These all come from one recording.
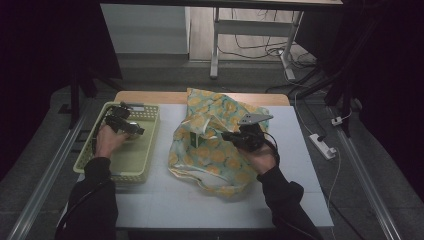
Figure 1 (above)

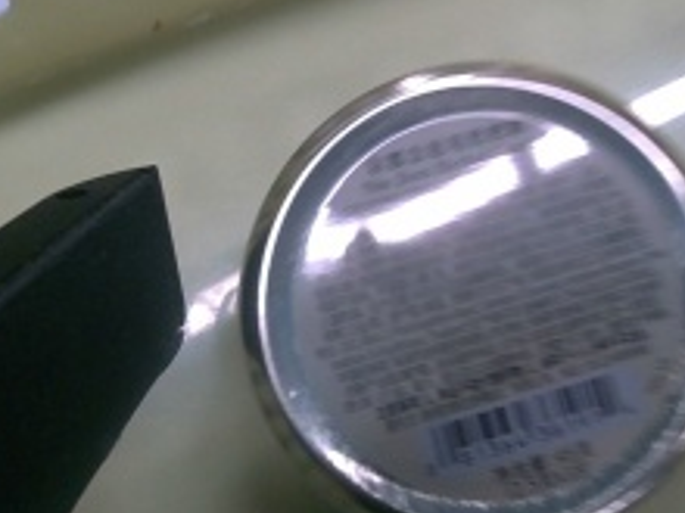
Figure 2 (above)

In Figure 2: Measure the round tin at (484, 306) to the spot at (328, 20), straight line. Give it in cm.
6.1

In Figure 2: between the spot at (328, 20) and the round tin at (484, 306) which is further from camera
spot at (328, 20)

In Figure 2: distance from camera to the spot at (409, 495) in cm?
8.6

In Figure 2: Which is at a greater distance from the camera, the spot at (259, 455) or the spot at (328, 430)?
spot at (259, 455)

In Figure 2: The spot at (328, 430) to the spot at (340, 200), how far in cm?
3.0

